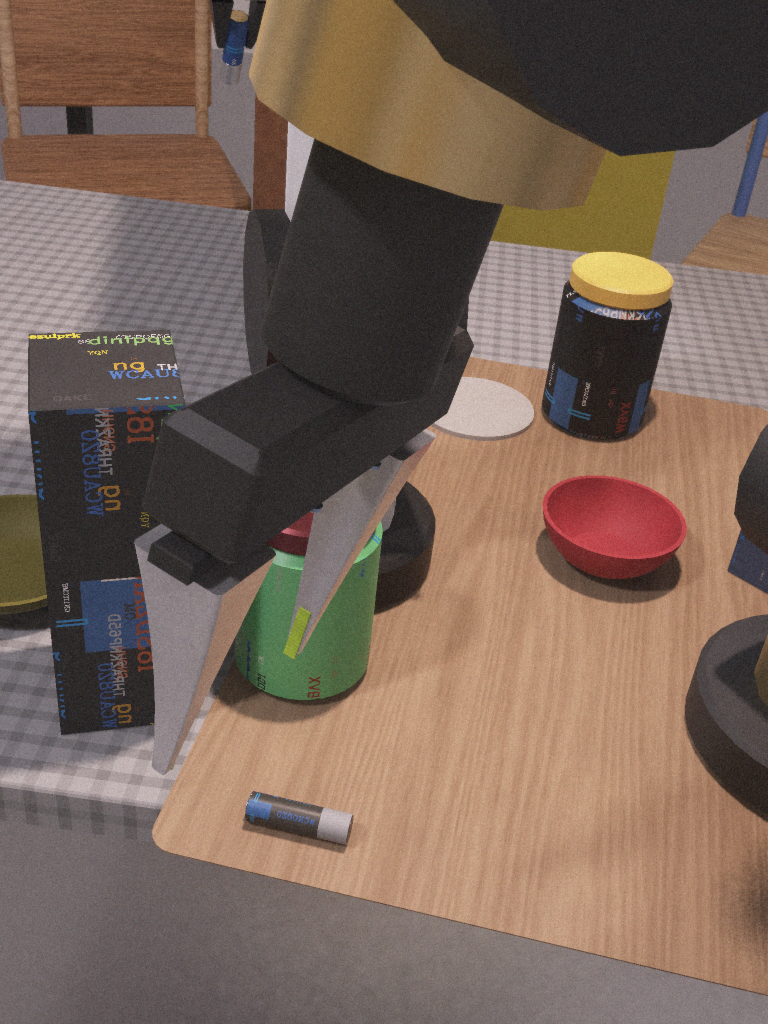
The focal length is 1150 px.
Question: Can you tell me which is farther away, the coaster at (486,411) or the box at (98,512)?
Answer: coaster

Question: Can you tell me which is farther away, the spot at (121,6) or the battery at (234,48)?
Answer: spot at (121,6)

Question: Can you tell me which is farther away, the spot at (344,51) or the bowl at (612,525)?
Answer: bowl at (612,525)

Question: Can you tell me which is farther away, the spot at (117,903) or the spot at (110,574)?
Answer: spot at (117,903)

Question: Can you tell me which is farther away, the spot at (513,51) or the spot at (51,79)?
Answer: spot at (51,79)

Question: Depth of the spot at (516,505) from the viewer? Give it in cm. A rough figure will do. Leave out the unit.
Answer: 80

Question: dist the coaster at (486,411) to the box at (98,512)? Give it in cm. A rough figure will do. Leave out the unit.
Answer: 44

